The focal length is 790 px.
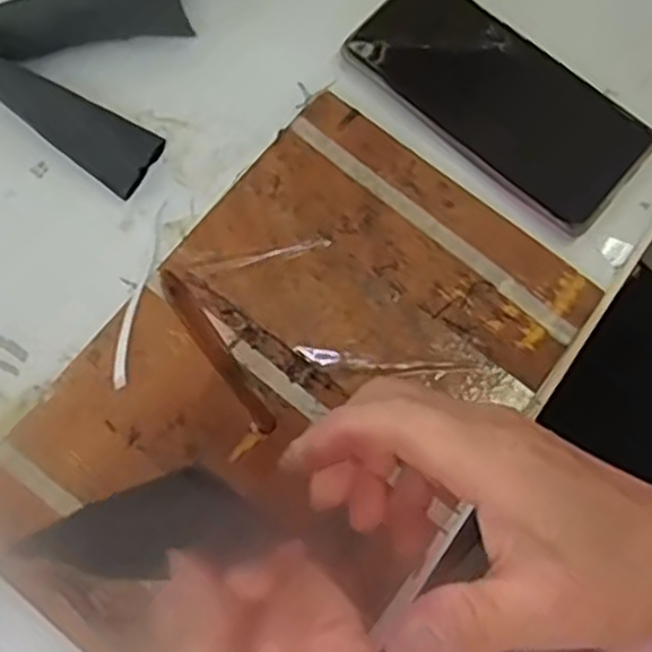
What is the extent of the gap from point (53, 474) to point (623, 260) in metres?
0.294

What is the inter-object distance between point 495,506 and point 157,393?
0.183 metres

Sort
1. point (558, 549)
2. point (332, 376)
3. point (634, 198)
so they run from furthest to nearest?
point (634, 198) → point (332, 376) → point (558, 549)

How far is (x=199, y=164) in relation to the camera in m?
0.409

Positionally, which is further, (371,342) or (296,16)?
(296,16)

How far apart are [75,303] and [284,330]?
0.346ft

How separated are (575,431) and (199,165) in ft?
1.147

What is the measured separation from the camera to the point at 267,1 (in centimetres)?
42.5

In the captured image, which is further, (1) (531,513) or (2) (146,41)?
(2) (146,41)

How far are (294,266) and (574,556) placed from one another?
0.200 m

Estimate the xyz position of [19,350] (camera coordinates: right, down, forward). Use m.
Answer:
(-0.148, 0.011, 0.387)

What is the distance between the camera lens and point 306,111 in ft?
1.328

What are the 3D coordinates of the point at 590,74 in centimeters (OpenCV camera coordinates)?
(14.2, -13.6, 41.6)

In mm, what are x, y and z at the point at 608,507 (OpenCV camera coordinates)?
(83, 53, 240)

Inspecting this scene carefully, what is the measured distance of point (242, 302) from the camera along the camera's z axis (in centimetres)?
38.2

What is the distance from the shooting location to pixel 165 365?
14.63 inches

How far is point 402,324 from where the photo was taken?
382 mm

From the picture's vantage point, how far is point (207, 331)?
37.6 centimetres

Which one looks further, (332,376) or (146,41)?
(146,41)

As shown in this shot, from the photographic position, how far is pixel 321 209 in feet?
1.294

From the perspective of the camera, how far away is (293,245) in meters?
0.388

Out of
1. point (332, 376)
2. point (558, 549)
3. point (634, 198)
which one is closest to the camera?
point (558, 549)

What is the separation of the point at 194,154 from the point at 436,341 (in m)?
0.159
